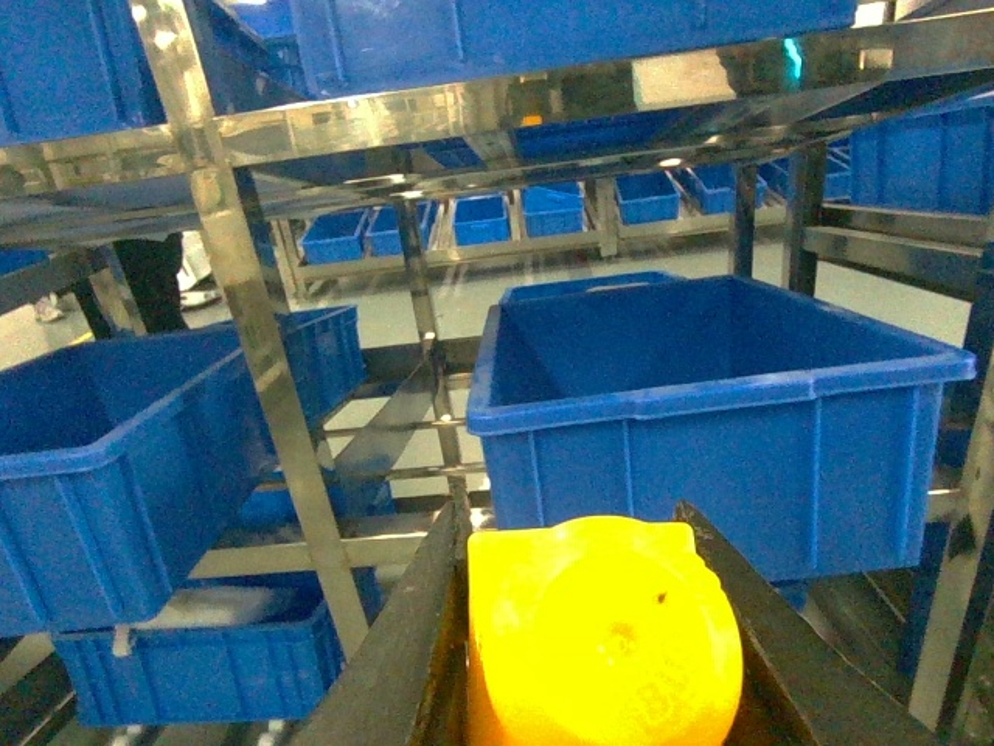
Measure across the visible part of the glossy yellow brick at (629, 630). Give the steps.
Real size ~ 3.0 cm
Endpoints: (469, 630), (738, 630)
Size in the image = 738 - 469 = 269 px
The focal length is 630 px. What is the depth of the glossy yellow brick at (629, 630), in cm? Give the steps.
Depth = focal length * real size / size in the image = 630 * 3.0 / 269 = 7.0 cm
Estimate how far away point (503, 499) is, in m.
0.474
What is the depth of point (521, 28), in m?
0.483
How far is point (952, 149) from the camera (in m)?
0.918
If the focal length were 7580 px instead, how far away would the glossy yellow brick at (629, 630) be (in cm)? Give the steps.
Depth = focal length * real size / size in the image = 7580 * 3.0 / 269 = 84.5 cm
